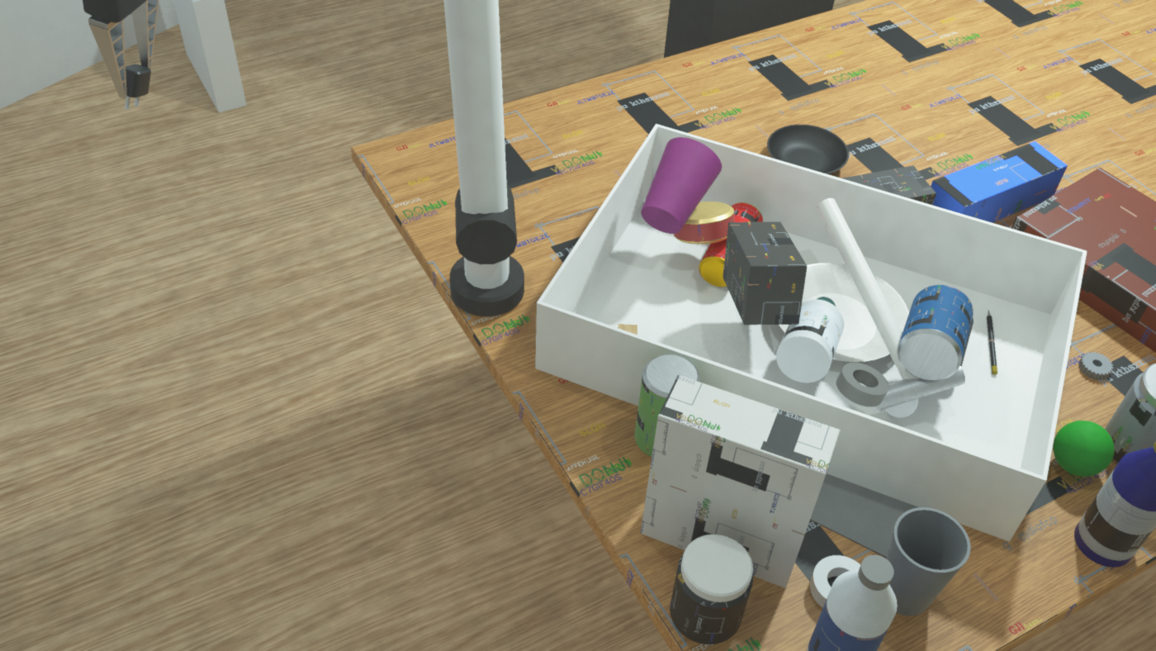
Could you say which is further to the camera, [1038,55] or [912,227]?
[1038,55]

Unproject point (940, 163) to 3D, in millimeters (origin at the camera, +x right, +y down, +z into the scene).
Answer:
(572, -255, 1736)

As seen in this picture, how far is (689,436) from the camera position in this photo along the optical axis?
3.582 ft

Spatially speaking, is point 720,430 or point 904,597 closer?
point 720,430

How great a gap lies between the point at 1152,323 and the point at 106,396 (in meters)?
1.987

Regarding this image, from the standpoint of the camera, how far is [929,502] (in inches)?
50.00

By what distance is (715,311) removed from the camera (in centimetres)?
148.7

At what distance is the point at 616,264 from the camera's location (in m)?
1.542

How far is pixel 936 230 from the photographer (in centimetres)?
149.6

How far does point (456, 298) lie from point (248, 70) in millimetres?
2032

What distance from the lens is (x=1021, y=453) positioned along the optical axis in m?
1.343

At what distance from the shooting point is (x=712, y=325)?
1.470 metres

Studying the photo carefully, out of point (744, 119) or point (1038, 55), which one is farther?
point (1038, 55)

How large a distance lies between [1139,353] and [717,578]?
0.750m

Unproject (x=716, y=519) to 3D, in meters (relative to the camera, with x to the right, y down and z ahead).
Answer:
(0.147, 0.206, 1.168)

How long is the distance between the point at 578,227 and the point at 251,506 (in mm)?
1003

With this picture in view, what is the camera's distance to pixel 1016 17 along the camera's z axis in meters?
2.051
